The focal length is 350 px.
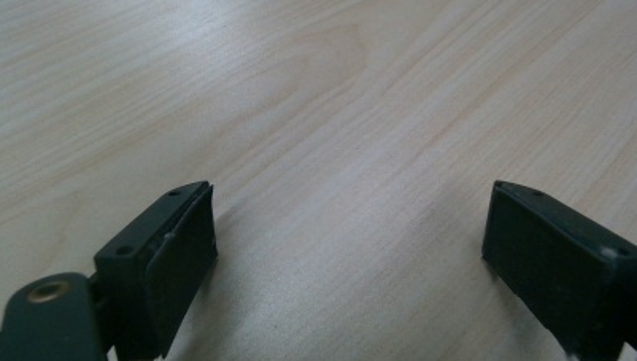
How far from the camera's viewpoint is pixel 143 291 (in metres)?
0.061

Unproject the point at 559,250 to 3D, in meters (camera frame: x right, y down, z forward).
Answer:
(0.047, 0.014, 0.067)

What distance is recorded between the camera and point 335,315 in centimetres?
9.7

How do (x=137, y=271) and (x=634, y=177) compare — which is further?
(x=634, y=177)

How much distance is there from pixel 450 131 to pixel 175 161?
0.320 ft

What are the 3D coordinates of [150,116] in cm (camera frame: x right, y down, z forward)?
(-6.2, -2.3, 12.5)

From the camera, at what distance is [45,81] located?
0.430ft

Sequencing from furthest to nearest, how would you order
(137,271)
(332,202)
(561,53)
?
(561,53), (332,202), (137,271)

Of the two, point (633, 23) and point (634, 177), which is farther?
point (633, 23)

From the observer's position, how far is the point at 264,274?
4.02 inches

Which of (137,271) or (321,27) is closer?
(137,271)

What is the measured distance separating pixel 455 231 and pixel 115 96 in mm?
132

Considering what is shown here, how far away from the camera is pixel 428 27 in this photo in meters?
0.151

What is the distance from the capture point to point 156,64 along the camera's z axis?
138mm

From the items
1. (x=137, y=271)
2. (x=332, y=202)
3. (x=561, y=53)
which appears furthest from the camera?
(x=561, y=53)

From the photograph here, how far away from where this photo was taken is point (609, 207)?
11.0cm

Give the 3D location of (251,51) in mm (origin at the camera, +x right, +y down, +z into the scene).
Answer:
(-28, -54, 143)

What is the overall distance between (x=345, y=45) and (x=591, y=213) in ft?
0.354

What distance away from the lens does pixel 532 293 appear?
0.075 meters

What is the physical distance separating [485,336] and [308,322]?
0.049 metres

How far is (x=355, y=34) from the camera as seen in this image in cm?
14.9

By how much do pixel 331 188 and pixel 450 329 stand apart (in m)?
0.055

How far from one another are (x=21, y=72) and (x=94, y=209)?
0.245 ft
